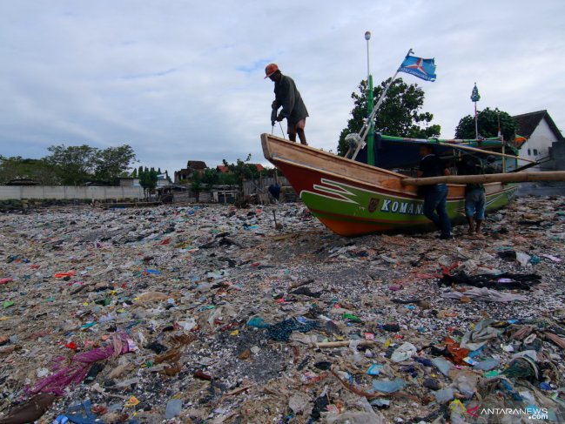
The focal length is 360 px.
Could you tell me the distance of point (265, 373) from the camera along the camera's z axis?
214cm

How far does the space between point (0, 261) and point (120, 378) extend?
5.99 meters

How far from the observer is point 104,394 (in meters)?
2.09

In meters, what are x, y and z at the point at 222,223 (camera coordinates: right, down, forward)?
(-1.37, 0.26, 8.27)

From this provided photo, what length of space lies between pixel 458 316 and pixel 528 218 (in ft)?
17.0

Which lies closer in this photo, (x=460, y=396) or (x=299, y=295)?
(x=460, y=396)

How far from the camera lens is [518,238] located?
4.85 meters

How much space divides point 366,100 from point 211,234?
40.5 ft

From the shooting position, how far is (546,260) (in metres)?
3.79

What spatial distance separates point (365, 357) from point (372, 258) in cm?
224

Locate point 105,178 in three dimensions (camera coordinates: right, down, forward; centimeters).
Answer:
(-1713, -329, 3500)

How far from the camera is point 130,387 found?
2.13m

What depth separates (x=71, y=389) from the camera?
2.16 metres

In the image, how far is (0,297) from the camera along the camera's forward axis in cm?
460

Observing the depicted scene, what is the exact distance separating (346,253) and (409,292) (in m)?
1.41

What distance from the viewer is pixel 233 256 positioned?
534 centimetres

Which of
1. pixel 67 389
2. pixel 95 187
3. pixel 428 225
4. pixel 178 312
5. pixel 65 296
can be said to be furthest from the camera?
pixel 95 187

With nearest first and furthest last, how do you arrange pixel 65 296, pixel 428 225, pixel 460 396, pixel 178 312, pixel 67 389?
pixel 460 396, pixel 67 389, pixel 178 312, pixel 65 296, pixel 428 225

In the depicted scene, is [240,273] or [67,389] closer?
[67,389]

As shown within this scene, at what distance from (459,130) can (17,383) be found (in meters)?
17.8

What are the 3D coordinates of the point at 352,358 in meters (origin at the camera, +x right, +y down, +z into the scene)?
(0.42, 0.88, 2.21)

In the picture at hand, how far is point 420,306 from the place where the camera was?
2.95m

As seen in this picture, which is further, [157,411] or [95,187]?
[95,187]
